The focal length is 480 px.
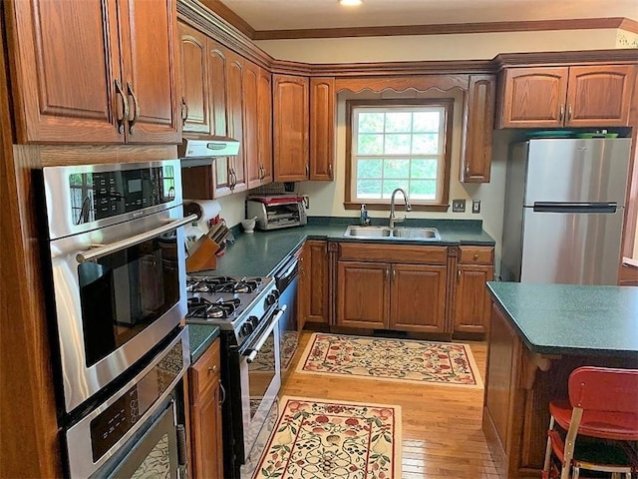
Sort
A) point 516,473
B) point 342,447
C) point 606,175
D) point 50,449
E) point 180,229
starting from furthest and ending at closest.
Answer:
point 606,175, point 342,447, point 516,473, point 180,229, point 50,449

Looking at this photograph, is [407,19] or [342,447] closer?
[342,447]

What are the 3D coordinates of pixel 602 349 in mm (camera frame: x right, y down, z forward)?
(1030, 400, 1754)

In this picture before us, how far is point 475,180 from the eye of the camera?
406 cm

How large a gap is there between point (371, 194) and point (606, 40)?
2298 millimetres

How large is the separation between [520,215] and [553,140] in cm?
61

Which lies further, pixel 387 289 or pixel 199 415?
pixel 387 289

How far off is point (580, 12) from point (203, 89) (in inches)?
119

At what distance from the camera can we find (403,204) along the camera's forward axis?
14.7 ft

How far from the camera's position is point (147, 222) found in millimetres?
1330

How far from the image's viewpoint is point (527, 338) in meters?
1.85

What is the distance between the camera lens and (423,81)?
13.1ft

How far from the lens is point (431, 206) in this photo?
14.5ft

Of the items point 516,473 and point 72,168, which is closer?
point 72,168

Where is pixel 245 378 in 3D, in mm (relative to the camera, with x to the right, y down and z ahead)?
(-323, 613, 2129)

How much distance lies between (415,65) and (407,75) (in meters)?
0.10

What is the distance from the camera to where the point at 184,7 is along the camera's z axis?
2299 mm

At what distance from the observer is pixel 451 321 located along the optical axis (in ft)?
13.1

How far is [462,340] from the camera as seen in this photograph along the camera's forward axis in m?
4.09

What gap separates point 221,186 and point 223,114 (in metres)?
0.42

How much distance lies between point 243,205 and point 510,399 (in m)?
2.77

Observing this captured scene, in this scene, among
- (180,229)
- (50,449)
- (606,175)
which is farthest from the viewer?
(606,175)

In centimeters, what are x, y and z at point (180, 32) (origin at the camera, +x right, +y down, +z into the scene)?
(-65, -97, 227)
